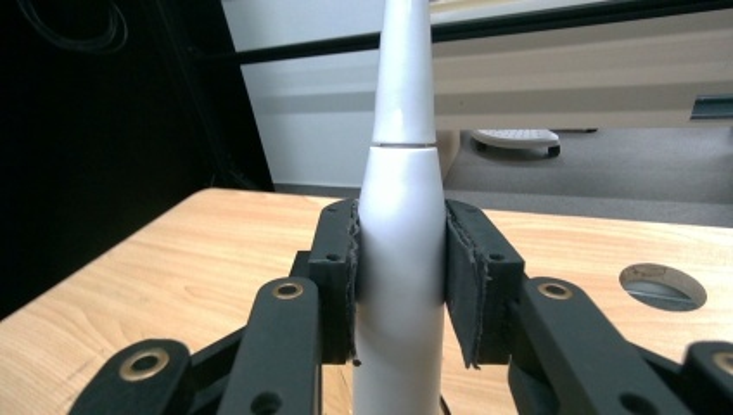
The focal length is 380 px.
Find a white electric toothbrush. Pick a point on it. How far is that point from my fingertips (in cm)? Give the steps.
Where the fingertips would meet: at (395, 229), depth ≈ 11.2 cm
White electric toothbrush: at (400, 199), depth ≈ 9.2 cm
Ahead = object depth - fingertip depth = 9.2 - 11.2 = -2.0 cm
Right of the fingertips ≈ 0.0 cm
Down from the fingertips ≈ -0.8 cm
Total distance = √(ahead² + right² + down²) = √((-2.0)² + 0.0² + (-0.8)²) = 2.2 cm
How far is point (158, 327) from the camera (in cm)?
32.0
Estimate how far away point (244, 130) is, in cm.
148.6
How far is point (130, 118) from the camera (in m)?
1.26
